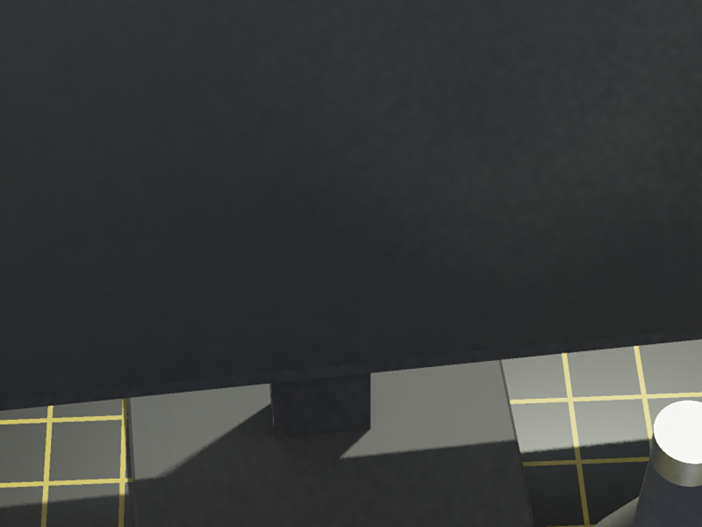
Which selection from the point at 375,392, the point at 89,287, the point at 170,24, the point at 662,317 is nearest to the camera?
the point at 170,24

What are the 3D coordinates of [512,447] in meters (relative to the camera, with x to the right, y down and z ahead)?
(0.092, 0.104, 1.163)

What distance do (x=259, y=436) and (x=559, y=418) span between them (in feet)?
0.572

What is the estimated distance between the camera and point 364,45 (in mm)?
916

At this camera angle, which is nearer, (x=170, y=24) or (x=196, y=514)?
(x=170, y=24)

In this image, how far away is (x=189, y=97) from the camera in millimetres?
928

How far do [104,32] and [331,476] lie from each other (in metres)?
0.355

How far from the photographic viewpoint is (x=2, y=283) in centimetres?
101.5

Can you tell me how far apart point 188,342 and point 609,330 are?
0.747 ft

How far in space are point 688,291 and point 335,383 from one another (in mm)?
200

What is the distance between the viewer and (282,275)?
103.7 centimetres

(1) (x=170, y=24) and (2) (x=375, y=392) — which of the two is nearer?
(1) (x=170, y=24)

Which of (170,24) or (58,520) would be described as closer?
(170,24)

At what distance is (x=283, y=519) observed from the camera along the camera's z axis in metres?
1.134

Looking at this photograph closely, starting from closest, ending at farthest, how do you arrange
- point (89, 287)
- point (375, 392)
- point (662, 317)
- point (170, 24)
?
point (170, 24), point (89, 287), point (662, 317), point (375, 392)

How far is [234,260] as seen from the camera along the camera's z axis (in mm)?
1023

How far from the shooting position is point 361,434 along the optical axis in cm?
116.9

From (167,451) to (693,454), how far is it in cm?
42.6

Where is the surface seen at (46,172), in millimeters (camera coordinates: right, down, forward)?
(-142, -42, 956)

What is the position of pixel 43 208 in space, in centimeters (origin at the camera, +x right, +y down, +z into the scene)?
(-14.6, -2.6, 97.5)

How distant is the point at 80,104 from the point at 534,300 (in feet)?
0.930

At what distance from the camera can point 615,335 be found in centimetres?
111.2

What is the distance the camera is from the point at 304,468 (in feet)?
3.790
